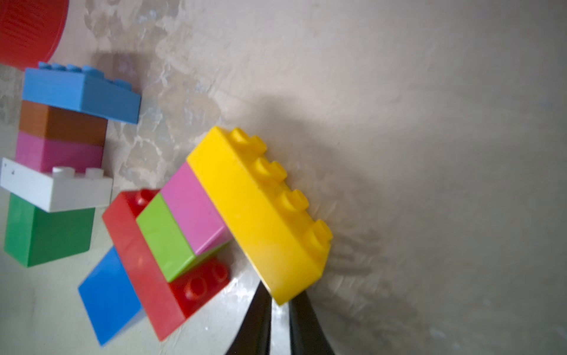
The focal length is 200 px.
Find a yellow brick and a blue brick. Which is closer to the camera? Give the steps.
Yellow brick: pixel (282, 240), depth ≈ 7.1 cm
Blue brick: pixel (71, 88), depth ≈ 11.2 cm
Comparison: 7.1 < 11.2
Closer to the camera: yellow brick
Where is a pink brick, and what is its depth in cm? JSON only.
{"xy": [201, 224], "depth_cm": 8.4}
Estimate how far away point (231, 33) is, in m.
0.116
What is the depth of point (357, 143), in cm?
9.2
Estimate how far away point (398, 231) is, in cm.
8.5
